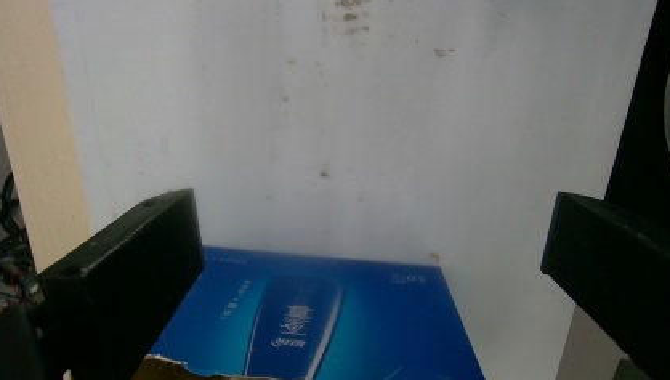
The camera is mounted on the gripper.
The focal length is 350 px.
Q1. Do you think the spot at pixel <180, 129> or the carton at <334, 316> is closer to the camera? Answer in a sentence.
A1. I'd say the carton at <334, 316>.

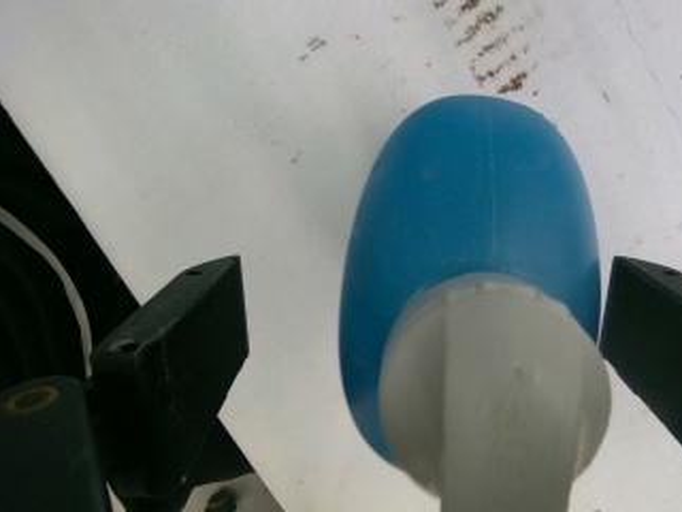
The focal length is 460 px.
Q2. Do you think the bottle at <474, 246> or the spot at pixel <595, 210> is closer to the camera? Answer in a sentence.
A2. I'd say the bottle at <474, 246>.

